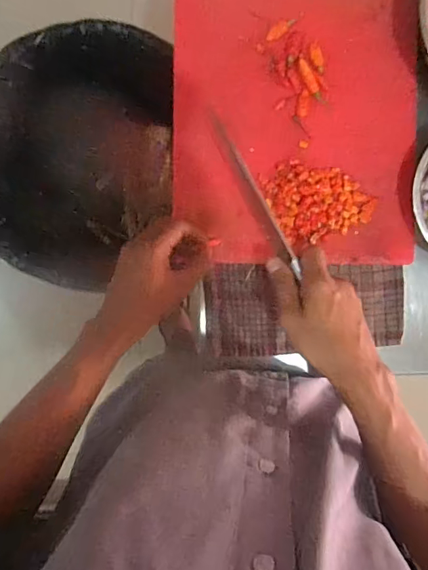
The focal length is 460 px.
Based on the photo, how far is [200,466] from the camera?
1.111 feet

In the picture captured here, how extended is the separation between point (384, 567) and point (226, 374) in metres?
0.250

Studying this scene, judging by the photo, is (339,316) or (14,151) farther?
(14,151)

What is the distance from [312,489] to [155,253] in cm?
25.8

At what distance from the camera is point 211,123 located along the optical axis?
1.754 ft

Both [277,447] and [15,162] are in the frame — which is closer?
[277,447]

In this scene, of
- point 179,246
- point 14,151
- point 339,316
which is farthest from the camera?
point 14,151

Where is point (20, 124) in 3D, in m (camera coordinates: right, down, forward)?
(-0.359, -0.301, 0.855)

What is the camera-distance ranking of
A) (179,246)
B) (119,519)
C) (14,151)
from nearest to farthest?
1. (119,519)
2. (179,246)
3. (14,151)

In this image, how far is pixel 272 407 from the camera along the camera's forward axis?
0.453 m

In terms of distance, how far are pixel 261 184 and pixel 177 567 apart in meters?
0.398

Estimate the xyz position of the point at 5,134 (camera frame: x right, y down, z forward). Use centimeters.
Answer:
(-38.2, -27.9, 84.6)

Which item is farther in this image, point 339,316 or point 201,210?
point 201,210

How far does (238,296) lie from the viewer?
1.857ft

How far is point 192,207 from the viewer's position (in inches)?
21.73

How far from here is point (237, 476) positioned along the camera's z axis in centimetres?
33.5

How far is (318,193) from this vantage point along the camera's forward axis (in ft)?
1.742

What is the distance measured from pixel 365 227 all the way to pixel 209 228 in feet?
0.614

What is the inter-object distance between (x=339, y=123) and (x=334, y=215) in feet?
0.358

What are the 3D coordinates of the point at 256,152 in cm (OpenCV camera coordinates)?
(5.2, -15.9, 53.6)

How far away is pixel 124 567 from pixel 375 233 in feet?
1.405

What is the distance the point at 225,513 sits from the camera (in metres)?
0.295

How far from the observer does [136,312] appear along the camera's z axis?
0.472 meters
